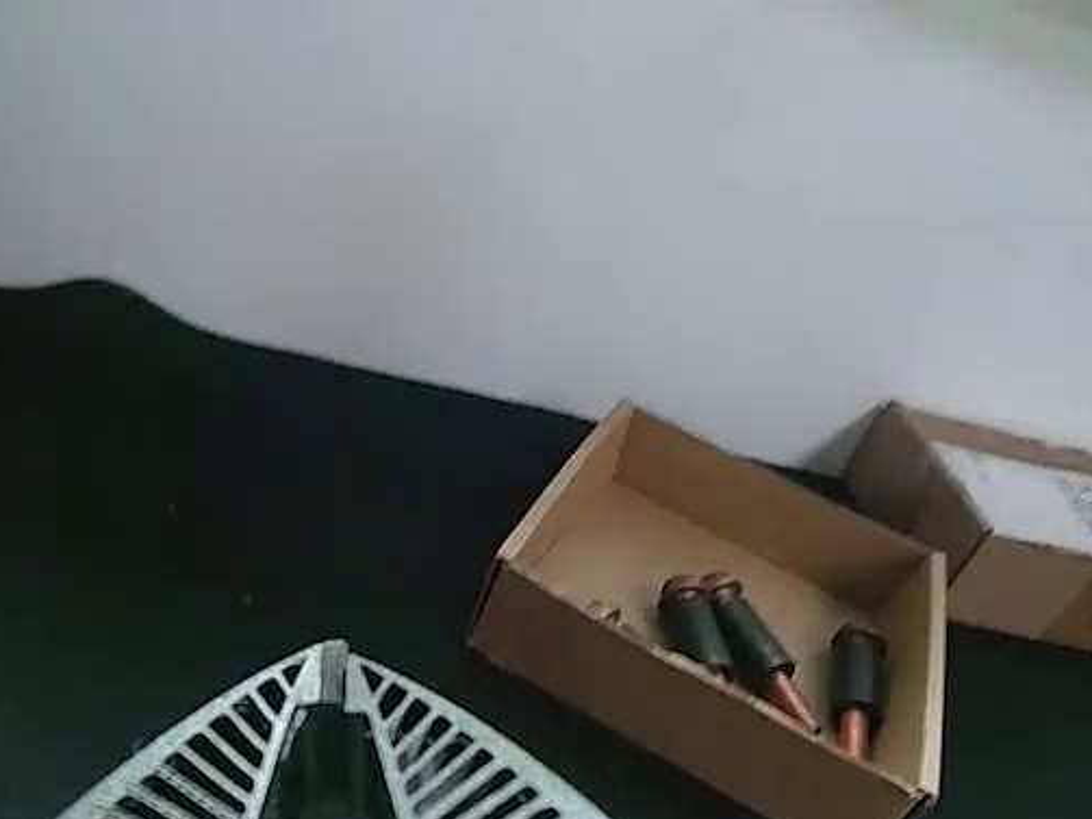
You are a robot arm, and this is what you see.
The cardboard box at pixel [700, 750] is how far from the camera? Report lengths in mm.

336 millimeters

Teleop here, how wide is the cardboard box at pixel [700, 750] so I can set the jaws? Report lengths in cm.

15.6 centimeters

